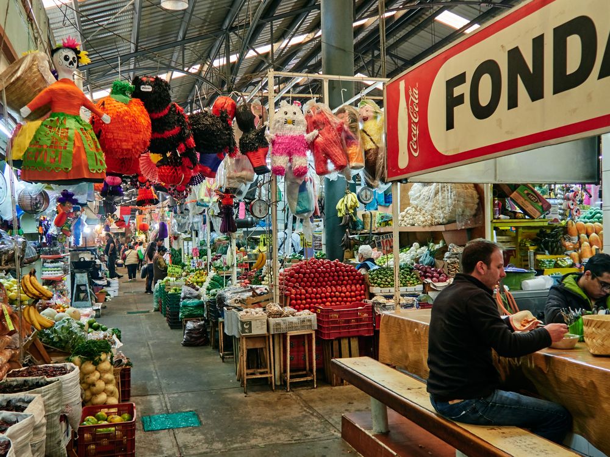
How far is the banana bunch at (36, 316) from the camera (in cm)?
487.1
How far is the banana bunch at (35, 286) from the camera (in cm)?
478.5
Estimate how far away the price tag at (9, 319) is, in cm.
355.3
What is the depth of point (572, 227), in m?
6.184
